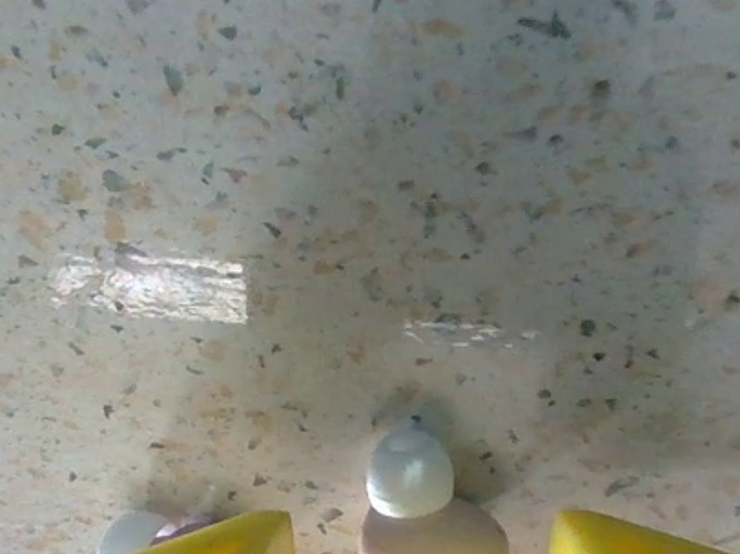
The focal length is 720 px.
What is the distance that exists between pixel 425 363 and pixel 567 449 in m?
0.024

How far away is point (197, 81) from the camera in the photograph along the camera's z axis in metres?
0.082

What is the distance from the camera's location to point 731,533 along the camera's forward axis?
0.337 feet

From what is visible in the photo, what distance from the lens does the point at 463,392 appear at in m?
0.098

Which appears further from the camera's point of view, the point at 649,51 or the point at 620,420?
the point at 620,420

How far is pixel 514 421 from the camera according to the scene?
99mm

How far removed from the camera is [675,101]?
2.97 inches

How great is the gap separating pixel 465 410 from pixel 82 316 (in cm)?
5.5

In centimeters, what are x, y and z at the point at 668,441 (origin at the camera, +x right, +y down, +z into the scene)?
(4.1, 2.3, 9.6)

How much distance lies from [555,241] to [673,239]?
0.014 meters

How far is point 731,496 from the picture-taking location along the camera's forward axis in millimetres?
99

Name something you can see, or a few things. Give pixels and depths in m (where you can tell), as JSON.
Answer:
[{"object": "pale bud", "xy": [135, 534]}, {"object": "table", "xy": [407, 112], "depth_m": 0.080}]

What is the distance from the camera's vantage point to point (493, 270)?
0.289 ft

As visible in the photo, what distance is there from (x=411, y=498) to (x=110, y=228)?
52 mm

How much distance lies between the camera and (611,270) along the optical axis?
8.6 centimetres

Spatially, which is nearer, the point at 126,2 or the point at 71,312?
the point at 126,2

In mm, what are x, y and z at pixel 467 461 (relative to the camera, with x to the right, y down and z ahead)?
(14, 27, 103)
